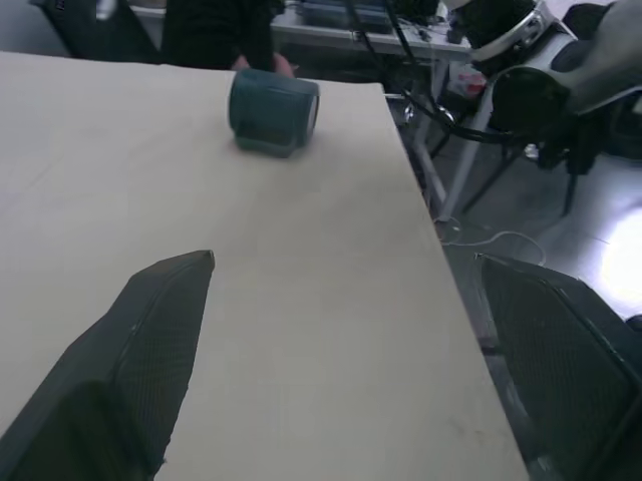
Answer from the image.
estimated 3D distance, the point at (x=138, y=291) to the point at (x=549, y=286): 7.8 cm
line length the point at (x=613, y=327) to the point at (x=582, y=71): 30.2 cm
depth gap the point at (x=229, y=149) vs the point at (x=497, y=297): 38.7 cm
